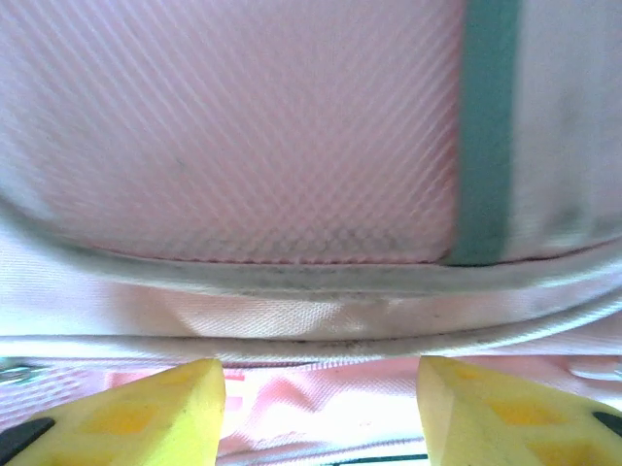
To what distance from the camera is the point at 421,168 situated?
0.081 m

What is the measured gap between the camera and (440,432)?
7.8cm

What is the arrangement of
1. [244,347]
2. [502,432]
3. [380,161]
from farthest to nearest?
[244,347] → [380,161] → [502,432]

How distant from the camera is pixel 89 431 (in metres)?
0.061

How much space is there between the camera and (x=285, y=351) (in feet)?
0.331

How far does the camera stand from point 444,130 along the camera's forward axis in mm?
78

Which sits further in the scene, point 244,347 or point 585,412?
point 244,347

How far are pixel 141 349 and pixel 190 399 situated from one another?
3.6 cm

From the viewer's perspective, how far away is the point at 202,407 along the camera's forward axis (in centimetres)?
7.9

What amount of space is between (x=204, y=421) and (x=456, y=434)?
1.97 inches

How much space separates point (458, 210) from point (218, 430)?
7.5 cm

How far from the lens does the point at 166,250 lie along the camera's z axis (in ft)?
0.284

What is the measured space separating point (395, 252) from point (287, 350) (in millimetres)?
39

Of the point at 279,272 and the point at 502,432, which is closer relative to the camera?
the point at 502,432

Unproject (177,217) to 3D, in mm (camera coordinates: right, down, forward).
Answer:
(-30, -4, 85)

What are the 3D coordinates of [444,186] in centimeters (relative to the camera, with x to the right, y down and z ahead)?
(2.9, -1.1, 8.2)

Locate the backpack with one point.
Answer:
(242, 126)

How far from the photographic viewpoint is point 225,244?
8.7 centimetres
